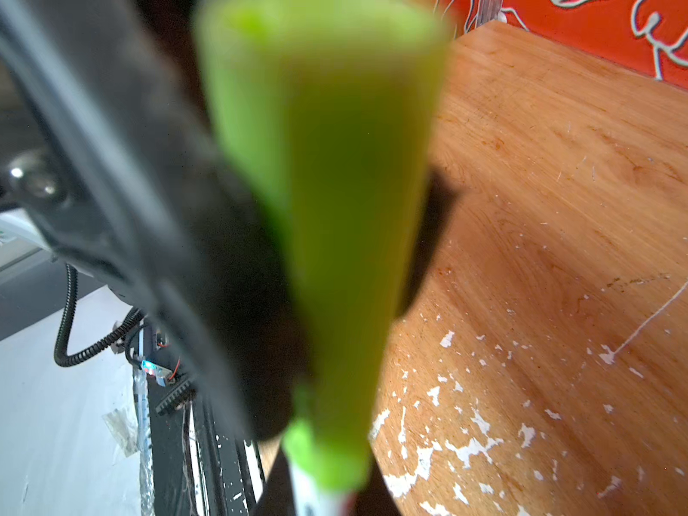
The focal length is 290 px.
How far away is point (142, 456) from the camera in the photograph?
1.045 ft

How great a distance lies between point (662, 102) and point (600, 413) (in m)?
0.435

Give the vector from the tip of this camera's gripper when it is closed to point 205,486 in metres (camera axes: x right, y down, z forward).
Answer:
(-0.136, 0.173, 0.200)

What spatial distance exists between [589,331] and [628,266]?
89 millimetres

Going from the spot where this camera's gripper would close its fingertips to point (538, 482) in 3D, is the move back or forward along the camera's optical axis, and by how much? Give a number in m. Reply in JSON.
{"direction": "forward", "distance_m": 0.164}

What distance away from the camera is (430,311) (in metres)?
0.347

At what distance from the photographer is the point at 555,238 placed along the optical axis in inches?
14.38

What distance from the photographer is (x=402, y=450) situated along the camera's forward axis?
0.284m

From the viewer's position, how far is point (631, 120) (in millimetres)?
434

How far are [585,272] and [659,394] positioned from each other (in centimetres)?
11.6

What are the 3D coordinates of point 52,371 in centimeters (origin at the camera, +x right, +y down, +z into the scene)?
(-42.4, 15.4, 39.4)

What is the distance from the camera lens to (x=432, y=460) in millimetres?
277

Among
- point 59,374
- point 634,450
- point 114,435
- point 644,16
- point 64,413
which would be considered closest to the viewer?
point 634,450

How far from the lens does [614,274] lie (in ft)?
1.092

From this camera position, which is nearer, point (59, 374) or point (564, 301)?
point (564, 301)

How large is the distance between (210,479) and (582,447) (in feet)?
1.147

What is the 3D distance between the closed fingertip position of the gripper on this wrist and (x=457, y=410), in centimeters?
24.7

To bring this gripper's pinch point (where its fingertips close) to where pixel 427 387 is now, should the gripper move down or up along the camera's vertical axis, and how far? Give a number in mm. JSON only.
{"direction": "down", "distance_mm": 76}

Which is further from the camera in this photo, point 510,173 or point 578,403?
point 510,173

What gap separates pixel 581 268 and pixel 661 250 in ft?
0.264

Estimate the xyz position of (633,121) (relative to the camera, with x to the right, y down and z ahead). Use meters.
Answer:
(0.405, -0.181, 0.432)

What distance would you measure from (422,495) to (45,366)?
53.0 cm

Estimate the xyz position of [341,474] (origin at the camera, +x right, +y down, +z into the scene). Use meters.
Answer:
(-0.001, 0.046, 0.067)

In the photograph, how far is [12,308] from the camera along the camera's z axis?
1.567ft

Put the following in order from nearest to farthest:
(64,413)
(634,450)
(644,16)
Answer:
(634,450) → (64,413) → (644,16)

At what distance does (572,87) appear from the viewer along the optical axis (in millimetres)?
488

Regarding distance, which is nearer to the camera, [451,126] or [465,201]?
[465,201]
